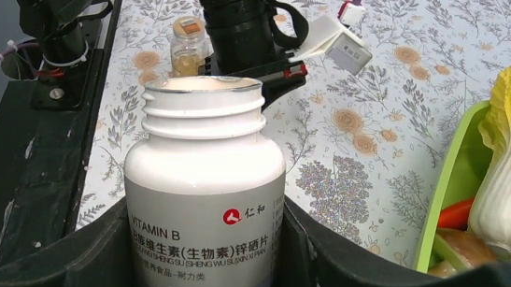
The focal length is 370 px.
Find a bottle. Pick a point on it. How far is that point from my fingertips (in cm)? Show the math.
Where the fingertips would meet: pixel (208, 201), depth ≈ 14.9 cm
Bottle: pixel (205, 179), depth ≈ 9.3 cm
Ahead = object depth - fingertip depth = 9.3 - 14.9 = -5.6 cm
Right of the fingertips ≈ 0.0 cm
Down from the fingertips ≈ -1.2 cm
Total distance = sqrt(ahead^2 + right^2 + down^2) = sqrt((-5.6)^2 + 0.0^2 + (-1.2)^2) = 5.7 cm
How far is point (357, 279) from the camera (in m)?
0.07
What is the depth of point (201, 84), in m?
0.10
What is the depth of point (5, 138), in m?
0.47
